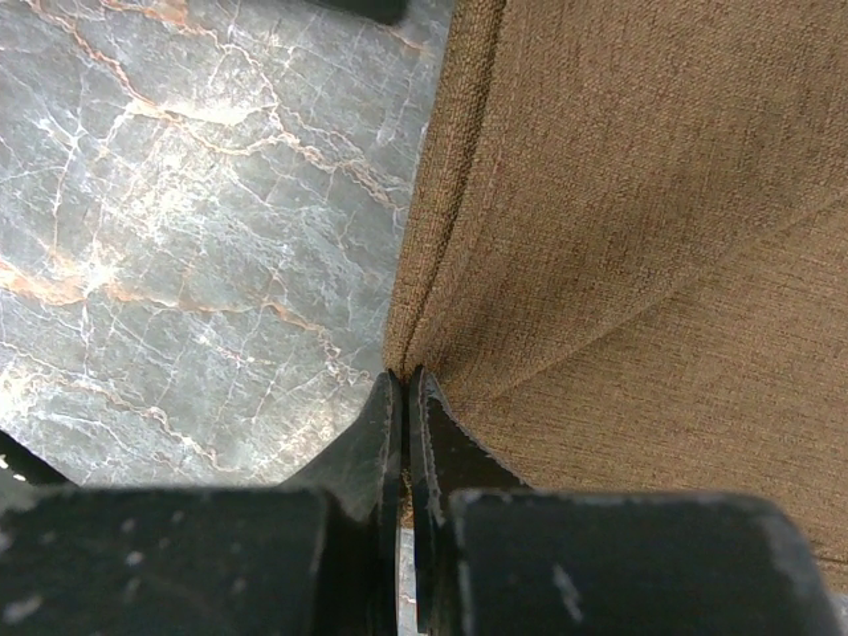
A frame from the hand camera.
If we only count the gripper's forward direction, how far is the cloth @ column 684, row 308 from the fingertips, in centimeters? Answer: 2.8
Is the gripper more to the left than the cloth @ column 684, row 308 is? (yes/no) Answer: yes
